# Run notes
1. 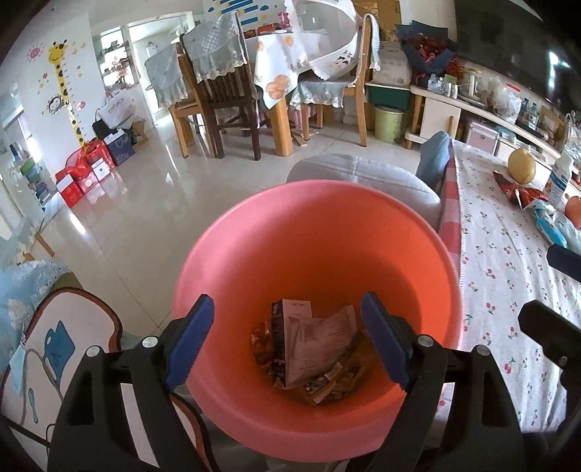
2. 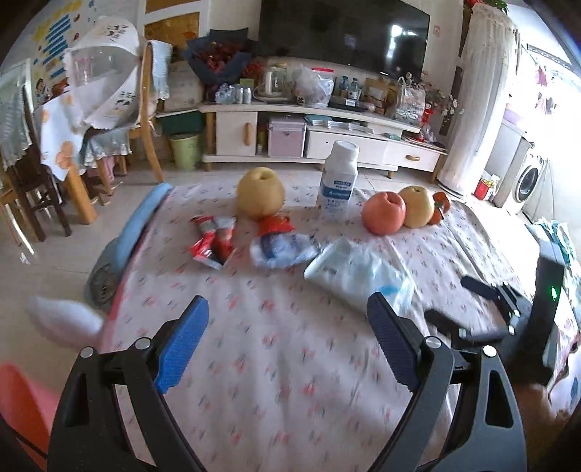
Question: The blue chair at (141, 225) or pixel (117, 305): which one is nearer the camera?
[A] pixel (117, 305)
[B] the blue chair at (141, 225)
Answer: A

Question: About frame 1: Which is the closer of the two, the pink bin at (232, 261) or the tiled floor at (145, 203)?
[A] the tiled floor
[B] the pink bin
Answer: B

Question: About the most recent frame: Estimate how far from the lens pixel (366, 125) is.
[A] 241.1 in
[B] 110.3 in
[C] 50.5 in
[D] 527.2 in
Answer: C

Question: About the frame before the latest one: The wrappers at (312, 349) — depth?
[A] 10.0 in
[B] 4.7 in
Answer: A

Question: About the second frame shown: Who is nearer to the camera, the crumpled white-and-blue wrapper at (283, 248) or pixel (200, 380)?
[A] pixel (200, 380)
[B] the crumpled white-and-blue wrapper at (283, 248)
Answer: A

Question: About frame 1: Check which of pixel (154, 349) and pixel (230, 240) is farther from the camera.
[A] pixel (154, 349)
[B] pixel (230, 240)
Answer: B

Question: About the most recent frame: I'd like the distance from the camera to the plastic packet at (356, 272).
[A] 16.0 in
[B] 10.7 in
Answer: B

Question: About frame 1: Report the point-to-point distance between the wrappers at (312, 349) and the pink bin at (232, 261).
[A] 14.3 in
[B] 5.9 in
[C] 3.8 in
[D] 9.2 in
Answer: B

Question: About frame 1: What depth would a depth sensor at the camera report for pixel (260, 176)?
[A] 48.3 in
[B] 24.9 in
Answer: A

